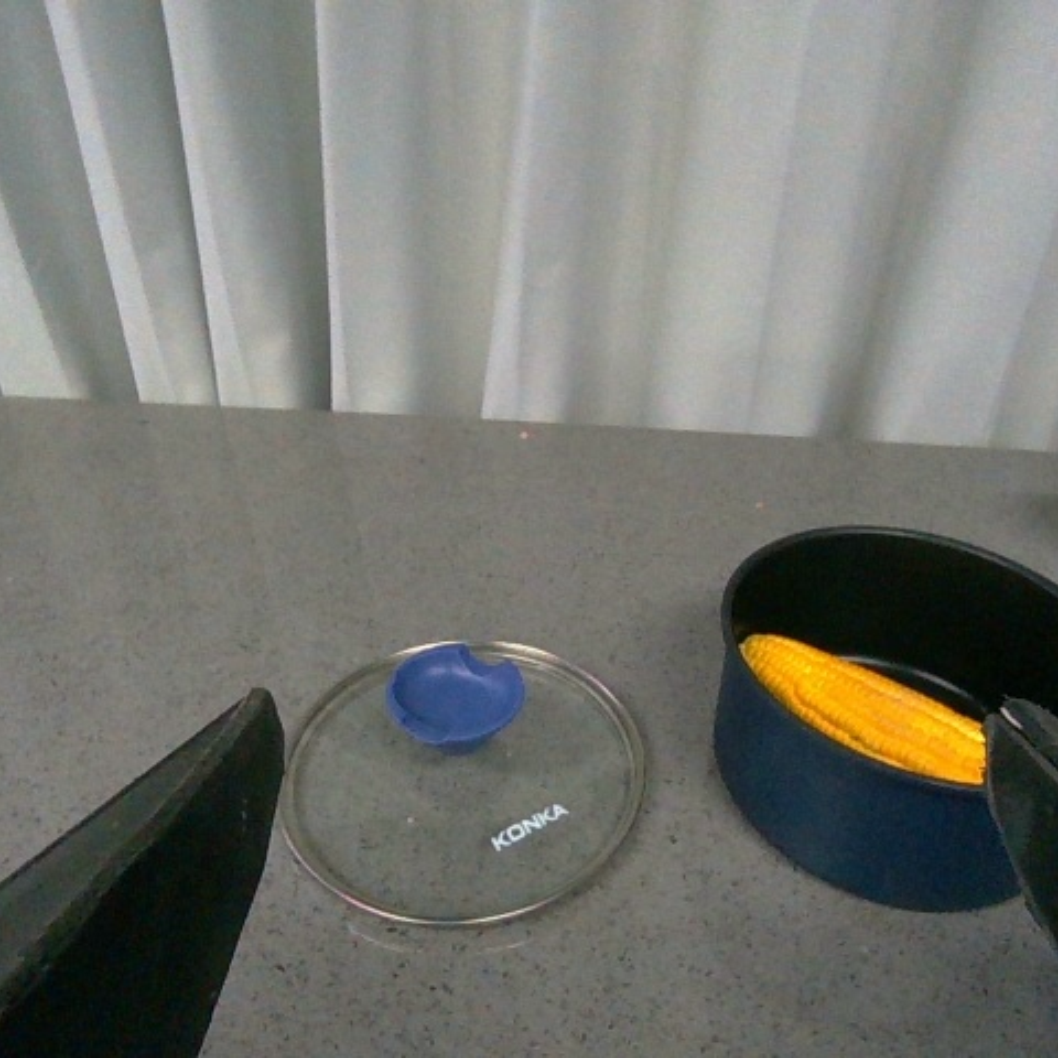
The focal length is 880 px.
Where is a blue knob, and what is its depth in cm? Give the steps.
Position in the image: (457, 695)
Endpoints: (393, 674), (513, 719)
Apparent span = √((513 - 393)² + (719 - 674)²) = 128 px
Physical span ≈ 5.8 cm
Distance from the camera = focal length · physical span / apparent span = 880 · 5.8 / 128 = 39.9 cm
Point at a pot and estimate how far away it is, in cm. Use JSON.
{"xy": [880, 816], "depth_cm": 32.5}
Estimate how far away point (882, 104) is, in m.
0.591
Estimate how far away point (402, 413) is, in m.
0.756
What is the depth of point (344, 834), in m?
0.379
